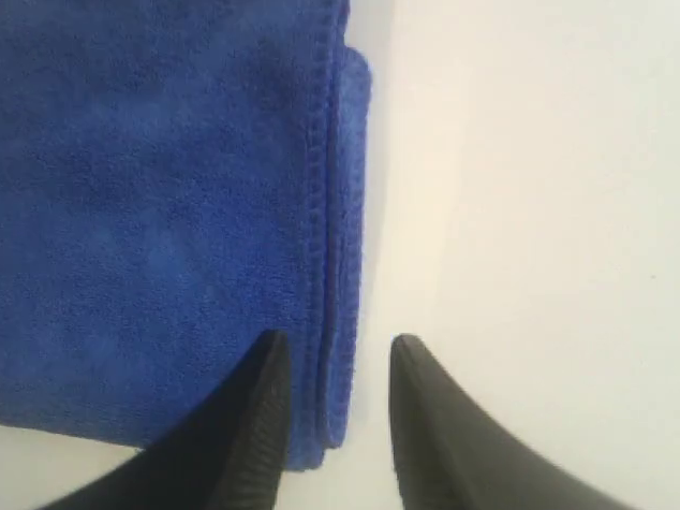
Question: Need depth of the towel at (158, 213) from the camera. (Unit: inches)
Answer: ~6.9 in

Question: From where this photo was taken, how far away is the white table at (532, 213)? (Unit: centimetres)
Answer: ~16.8 cm

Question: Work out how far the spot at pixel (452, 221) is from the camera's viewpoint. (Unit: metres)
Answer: ~0.172 m

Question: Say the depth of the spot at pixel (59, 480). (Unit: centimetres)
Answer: ~21.2 cm

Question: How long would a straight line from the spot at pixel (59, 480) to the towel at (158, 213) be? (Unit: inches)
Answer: ~4.7 in

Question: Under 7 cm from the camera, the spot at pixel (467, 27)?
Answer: no

